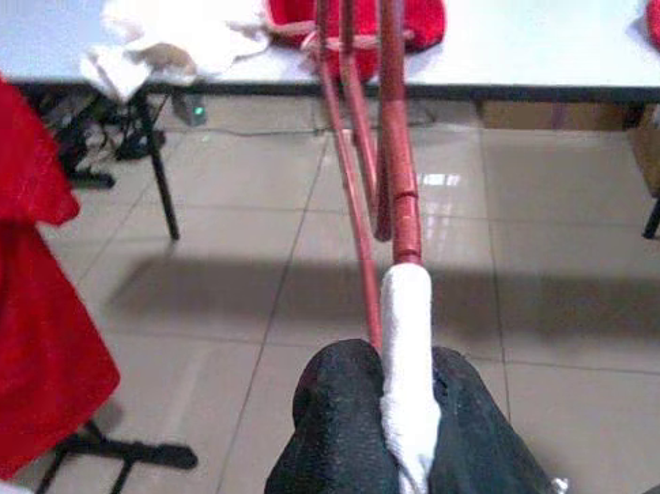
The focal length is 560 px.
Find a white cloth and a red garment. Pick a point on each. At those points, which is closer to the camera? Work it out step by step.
White cloth: pixel (180, 40), depth: about 61.9 cm
Red garment: pixel (7, 362), depth: about 77.6 cm
Depths: 61.9 < 77.6
Closer to the camera: white cloth
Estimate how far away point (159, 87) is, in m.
0.642
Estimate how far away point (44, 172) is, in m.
0.649
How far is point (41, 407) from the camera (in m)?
0.843
